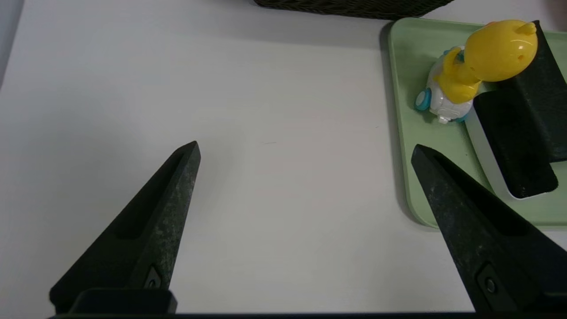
### how far away is the spot at pixel (34, 246) from the duck toy at (487, 66)
No need to be exact.
450 millimetres

### how far away is the spot at pixel (151, 22) from the spot at pixel (433, 243)
No need to be exact.
406 millimetres

### how far away is the spot at pixel (519, 16) from the spot at pixel (176, 64)
No need to be exact.
484 millimetres

### how far away is the spot at pixel (248, 184) from the spot at pixel (155, 279)
No need to be exact.
221 millimetres

### What depth would a depth sensor at the camera report for the spot at pixel (155, 279)? No need to be exact.
77 millimetres

### Compute the depth of the duck toy at (487, 66) in camera coordinates. No need to be exact.
264 millimetres

### The spot at pixel (519, 16) is how far from the camera? No need to be exact.
412 millimetres

### Depth estimate for the spot at pixel (34, 246), please. No need to be exact.
258 millimetres

